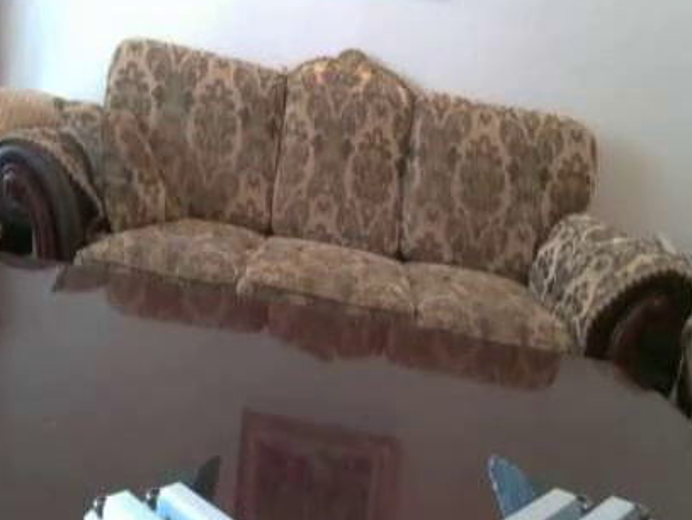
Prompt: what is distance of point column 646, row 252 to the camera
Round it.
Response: Approximately 174 cm

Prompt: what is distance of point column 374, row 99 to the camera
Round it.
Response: Approximately 235 cm

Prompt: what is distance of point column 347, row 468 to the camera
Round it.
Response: Approximately 81 cm

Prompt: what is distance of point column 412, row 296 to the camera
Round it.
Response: Approximately 188 cm

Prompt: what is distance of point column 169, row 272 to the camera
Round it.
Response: Approximately 173 cm

